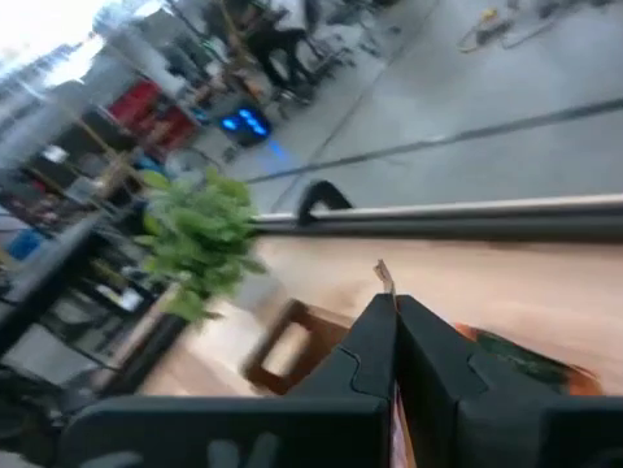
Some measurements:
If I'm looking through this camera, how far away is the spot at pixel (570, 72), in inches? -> 75.5
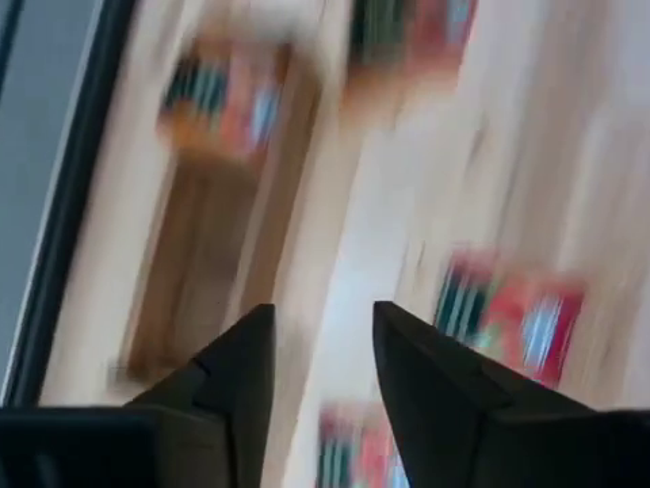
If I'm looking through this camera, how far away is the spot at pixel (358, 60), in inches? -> 12.3
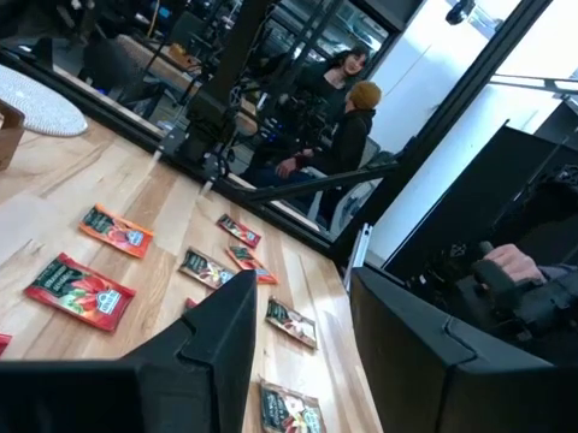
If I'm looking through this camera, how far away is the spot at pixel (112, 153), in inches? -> 23.8
